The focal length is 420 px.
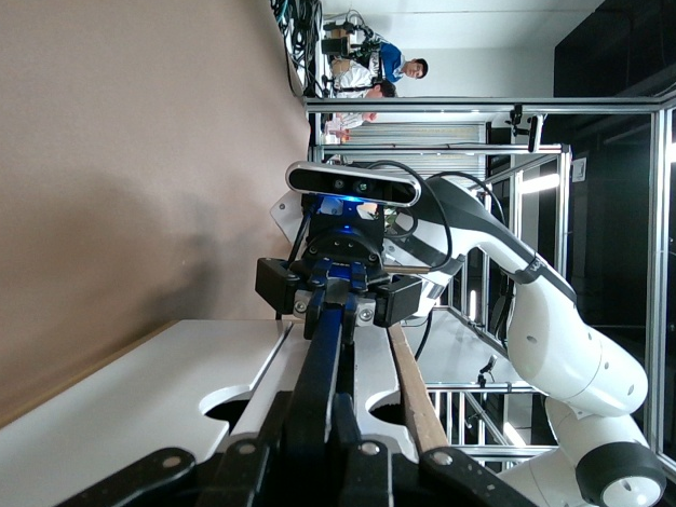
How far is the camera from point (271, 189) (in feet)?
2.748

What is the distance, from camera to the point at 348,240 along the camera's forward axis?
34.3cm

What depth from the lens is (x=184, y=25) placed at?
0.406 m

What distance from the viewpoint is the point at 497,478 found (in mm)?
102

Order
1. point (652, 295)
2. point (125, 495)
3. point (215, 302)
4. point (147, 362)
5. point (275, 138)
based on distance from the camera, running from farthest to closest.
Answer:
1. point (652, 295)
2. point (275, 138)
3. point (215, 302)
4. point (147, 362)
5. point (125, 495)

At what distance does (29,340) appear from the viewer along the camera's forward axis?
21.4 cm

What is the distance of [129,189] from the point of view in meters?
0.309

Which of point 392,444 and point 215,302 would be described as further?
point 215,302

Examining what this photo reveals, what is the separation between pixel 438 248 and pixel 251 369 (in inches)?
12.60

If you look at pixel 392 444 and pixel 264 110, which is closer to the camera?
pixel 392 444

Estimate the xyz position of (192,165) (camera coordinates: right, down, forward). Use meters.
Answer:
(-0.148, -0.090, 0.428)

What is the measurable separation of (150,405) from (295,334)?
132mm

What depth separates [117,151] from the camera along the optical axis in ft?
0.962

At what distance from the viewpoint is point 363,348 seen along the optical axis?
27.7 cm

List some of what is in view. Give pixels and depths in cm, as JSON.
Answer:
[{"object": "handle", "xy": [324, 361], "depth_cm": 17.5}]

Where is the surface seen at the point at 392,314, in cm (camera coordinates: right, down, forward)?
(4.1, 4.5, 31.1)

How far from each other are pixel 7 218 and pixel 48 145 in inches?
1.97

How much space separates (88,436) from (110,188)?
0.169m
